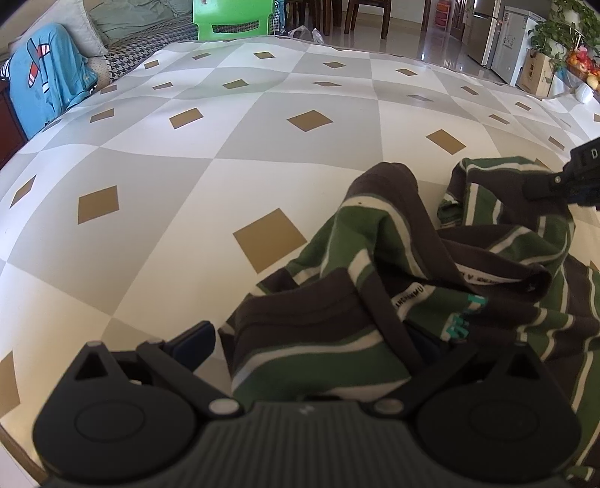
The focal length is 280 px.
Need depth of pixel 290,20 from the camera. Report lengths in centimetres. 211.7 cm
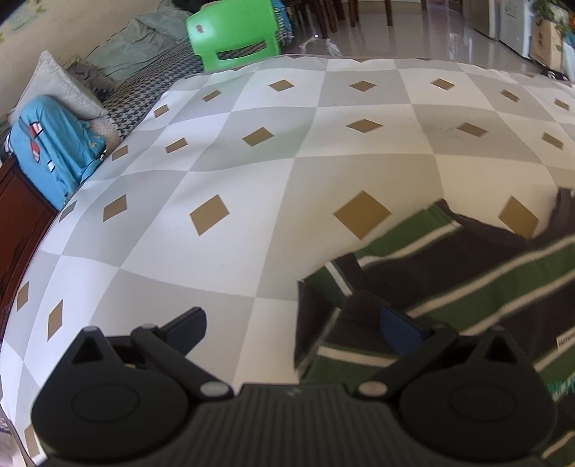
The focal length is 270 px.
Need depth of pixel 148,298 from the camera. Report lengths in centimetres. 23.7 cm
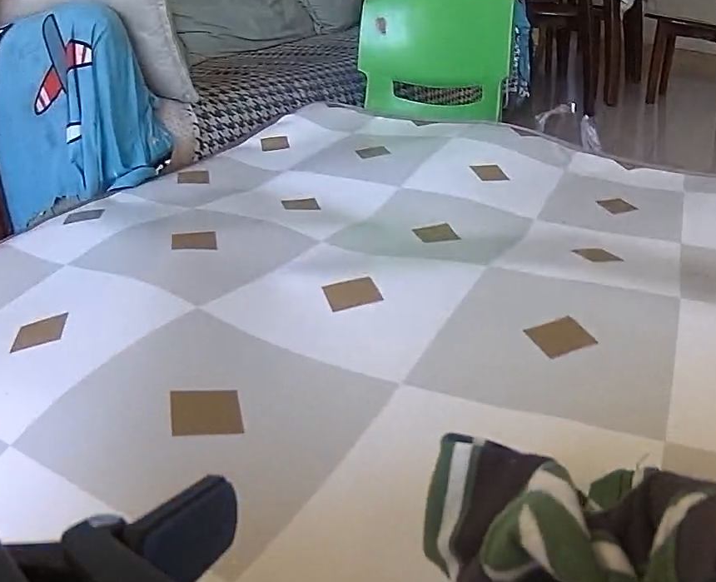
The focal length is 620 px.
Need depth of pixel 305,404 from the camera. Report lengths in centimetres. 37.7 cm
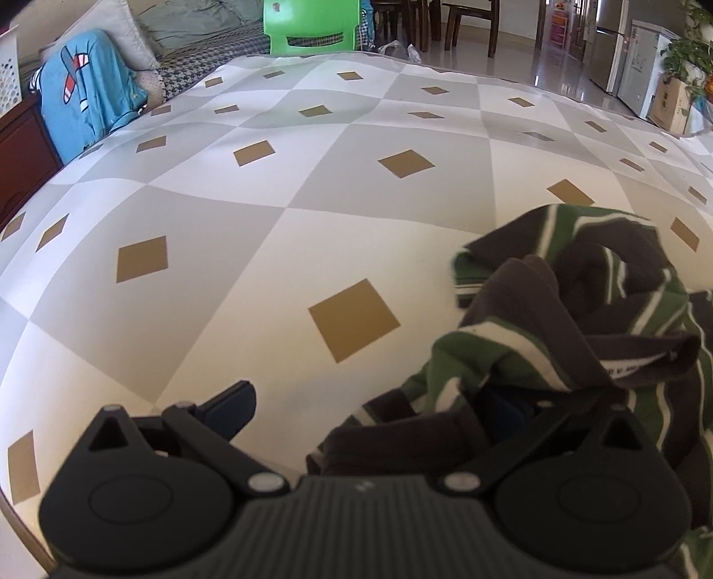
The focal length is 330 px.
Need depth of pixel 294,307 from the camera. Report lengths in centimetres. 20.0 cm
